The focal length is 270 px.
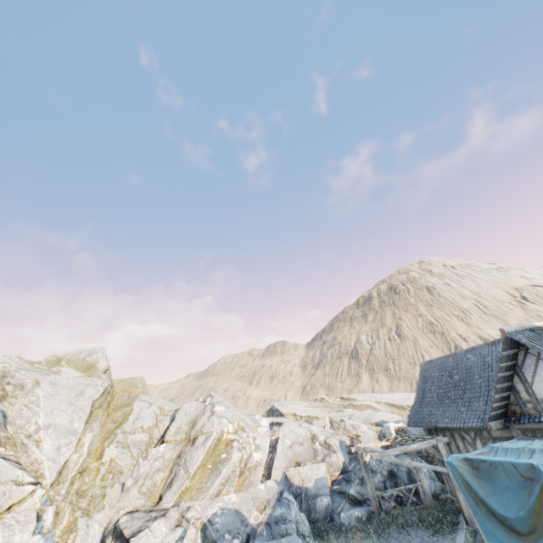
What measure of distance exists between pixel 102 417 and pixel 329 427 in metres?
16.6

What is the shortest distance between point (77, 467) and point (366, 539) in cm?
1449

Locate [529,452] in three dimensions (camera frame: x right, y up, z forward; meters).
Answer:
(7.17, -5.03, 7.54)

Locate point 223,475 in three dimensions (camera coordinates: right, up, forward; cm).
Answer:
(-257, -1092, 1453)

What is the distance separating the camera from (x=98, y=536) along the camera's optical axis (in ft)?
41.0

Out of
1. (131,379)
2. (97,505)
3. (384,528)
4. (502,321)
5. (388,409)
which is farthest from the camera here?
(502,321)

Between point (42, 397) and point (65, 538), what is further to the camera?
point (42, 397)

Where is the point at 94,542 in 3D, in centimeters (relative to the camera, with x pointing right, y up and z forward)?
(-798, -1222, 1224)

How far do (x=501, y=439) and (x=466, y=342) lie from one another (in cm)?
6094

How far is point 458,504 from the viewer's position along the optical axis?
37.0 ft

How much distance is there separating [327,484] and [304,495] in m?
1.43

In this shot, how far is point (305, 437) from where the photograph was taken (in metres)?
19.4

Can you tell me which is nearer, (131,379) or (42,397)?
(42,397)

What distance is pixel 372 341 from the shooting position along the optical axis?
79.1m

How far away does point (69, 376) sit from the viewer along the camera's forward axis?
59.6 feet

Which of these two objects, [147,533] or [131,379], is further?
[131,379]

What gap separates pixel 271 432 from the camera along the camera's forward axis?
19.9 meters

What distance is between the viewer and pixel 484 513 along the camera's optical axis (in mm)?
7320

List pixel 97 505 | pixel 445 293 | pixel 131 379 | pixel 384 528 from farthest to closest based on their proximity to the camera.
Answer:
pixel 445 293 → pixel 131 379 → pixel 97 505 → pixel 384 528

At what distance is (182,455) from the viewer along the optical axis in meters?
16.0

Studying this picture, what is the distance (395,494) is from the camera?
47.3ft

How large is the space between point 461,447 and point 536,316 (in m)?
69.3

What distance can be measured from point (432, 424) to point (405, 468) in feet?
14.2
